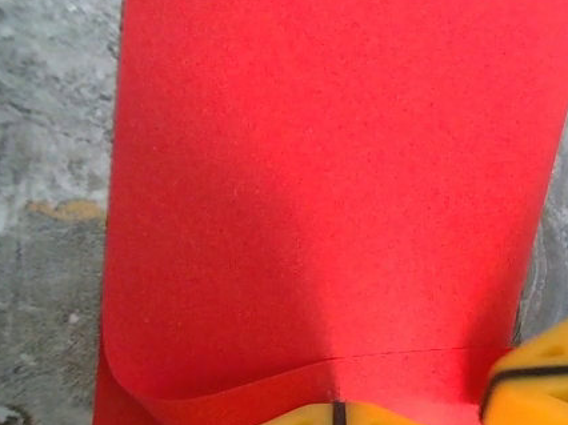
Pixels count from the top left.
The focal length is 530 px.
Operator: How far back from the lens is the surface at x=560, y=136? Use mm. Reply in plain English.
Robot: Approximately 119 millimetres.
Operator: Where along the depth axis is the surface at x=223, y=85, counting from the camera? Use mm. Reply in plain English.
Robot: Somewhere near 70 millimetres.
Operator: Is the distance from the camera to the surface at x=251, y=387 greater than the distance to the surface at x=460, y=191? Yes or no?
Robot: no
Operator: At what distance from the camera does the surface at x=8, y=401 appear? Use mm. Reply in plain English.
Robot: Estimated at 62 millimetres.
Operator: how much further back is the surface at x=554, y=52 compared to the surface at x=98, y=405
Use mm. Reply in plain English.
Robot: Something like 43 millimetres.
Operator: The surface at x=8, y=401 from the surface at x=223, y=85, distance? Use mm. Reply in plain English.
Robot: It comes to 46 millimetres.
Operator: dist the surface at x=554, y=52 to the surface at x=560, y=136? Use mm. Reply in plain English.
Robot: Somewhere around 20 millimetres.
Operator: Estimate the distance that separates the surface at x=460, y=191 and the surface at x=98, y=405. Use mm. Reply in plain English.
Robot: Somewhere around 74 millimetres.
